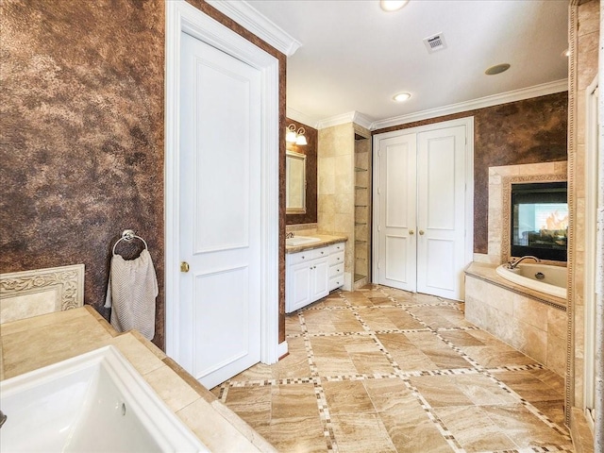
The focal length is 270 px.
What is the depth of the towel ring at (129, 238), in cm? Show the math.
Opposite edges: (112, 248), (147, 244)
Real span ≈ 17.1 cm
Span in pixels = √((147 - 112)² + (248 - 244)²) = 35 px
Distance = focal length × real span / span in pixels = 270 × 17.1 / 35 = 131.9 cm
